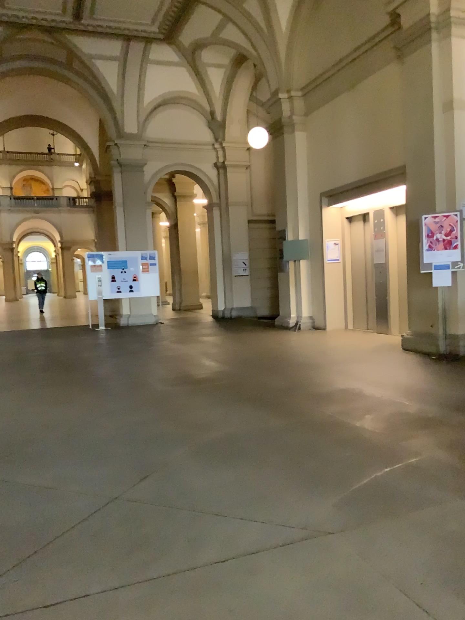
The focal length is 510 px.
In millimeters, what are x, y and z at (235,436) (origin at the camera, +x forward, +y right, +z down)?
(3648, 25, 943)

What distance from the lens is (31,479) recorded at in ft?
9.78

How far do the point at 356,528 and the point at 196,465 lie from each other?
1.15 m

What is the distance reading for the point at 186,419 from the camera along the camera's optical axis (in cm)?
414

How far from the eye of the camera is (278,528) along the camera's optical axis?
2.29 metres

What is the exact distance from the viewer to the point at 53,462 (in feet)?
10.7

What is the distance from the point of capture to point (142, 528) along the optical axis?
2.34 m

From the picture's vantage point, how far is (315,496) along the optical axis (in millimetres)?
2590

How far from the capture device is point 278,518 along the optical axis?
7.80 ft

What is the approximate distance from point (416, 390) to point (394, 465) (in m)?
1.86

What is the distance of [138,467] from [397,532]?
1565mm

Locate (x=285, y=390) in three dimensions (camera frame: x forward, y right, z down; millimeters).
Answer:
(4941, 523, 834)

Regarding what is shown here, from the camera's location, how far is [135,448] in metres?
3.47

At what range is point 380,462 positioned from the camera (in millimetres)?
2984

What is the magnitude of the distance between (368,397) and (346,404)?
11.9 inches

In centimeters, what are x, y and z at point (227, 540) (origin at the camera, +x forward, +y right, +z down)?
(220, -2, 101)
